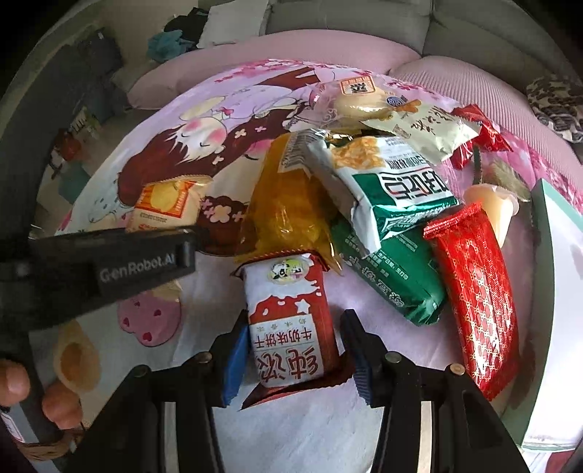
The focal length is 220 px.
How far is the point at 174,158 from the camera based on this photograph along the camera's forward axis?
0.666 ft

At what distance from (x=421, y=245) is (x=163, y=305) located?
0.544ft

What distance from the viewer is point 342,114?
16.6 centimetres

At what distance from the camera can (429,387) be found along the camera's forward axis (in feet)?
0.198

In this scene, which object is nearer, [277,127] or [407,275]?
[407,275]

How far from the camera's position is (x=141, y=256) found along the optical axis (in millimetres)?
63

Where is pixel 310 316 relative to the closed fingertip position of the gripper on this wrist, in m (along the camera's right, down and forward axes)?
(0.005, -0.010, -0.032)

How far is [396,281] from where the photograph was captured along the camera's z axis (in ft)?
0.336

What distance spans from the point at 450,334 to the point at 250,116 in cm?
27.3

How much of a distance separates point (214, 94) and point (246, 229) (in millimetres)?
292

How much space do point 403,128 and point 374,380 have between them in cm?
14.9

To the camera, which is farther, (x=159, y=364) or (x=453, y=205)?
(x=159, y=364)

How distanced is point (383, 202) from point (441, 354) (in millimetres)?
92

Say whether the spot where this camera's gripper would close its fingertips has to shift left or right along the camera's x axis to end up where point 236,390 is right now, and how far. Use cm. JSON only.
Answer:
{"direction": "left", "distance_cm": 2.4}

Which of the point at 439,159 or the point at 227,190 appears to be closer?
the point at 439,159

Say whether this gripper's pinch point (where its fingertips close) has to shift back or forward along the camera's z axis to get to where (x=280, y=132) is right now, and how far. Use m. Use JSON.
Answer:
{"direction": "forward", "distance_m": 0.068}

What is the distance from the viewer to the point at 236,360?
0.261 ft

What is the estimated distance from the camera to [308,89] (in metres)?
0.229

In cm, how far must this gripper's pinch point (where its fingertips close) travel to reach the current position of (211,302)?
5.5

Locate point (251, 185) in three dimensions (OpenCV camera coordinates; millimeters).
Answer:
(-36, -57, 172)

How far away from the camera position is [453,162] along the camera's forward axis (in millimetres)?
154

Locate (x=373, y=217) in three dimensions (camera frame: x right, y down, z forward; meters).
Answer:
(0.030, -0.015, 0.082)

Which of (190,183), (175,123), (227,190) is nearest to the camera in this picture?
(190,183)

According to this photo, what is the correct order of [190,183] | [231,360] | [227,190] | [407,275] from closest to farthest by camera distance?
[231,360] < [407,275] < [190,183] < [227,190]

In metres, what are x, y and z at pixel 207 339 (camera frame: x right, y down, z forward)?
(-0.054, 0.050, 0.123)

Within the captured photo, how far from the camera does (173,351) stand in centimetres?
12.0
